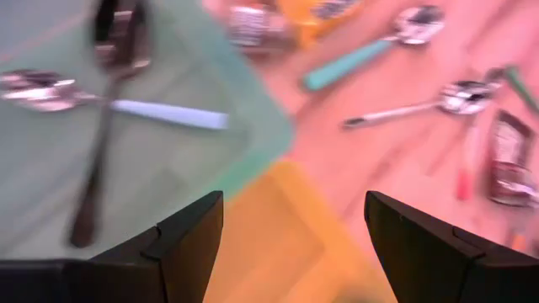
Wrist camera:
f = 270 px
The approach depth from the fingertips to the dark utensil is about 5 inches.
The pale blue handle lies to the gripper's left.
Horizontally, the dark utensil is offset from the gripper to the left.
